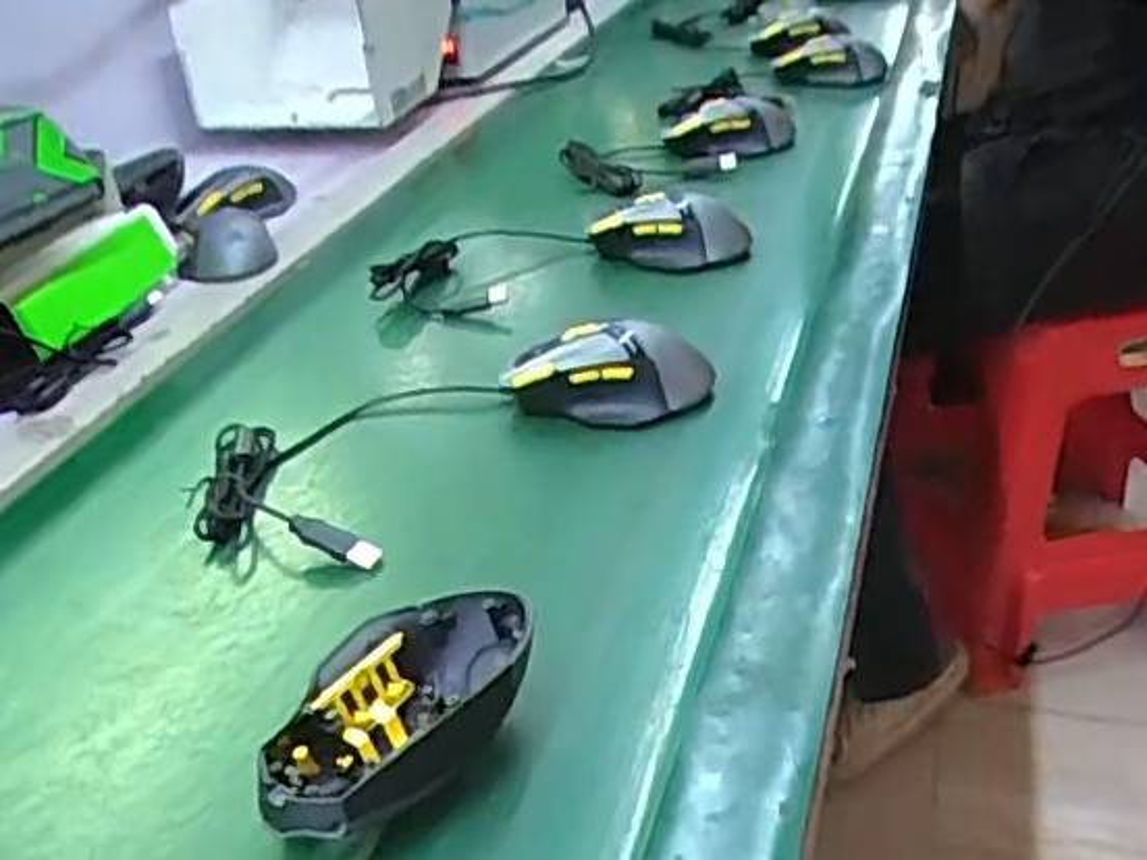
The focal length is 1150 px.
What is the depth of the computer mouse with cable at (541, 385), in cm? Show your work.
Edge pixels: (194, 528), (714, 378)
Real size ≈ 30.3 cm
Size in the image = √((714 - 194)² + (528 - 378)²) = 541 px
Depth = focal length · real size / size in the image = 1150 · 30.3 / 541 = 64.4 cm
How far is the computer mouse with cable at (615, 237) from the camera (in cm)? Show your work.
Edge pixels: (370, 290), (742, 220)
Real size ≈ 28.4 cm
Size in the image = √((742 - 370)² + (290 - 220)²) = 379 px
Depth = focal length · real size / size in the image = 1150 · 28.4 / 379 = 86.2 cm
